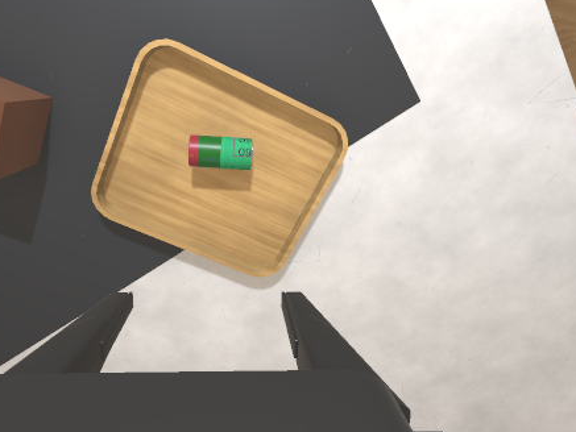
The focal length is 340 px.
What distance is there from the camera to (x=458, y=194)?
33.4 centimetres

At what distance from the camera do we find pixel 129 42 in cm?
24.1

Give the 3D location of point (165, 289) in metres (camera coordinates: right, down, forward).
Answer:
(-0.126, 0.072, 0.330)

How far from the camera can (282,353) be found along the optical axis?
0.379 metres

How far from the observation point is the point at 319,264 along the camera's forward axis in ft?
1.124

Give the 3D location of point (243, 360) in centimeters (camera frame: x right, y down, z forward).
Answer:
(-5.4, 15.5, 37.6)

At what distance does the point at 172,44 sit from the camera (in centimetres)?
23.1

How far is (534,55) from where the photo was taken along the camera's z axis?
11.58 inches

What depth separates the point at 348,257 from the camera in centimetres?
34.4

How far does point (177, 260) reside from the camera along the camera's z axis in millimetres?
319
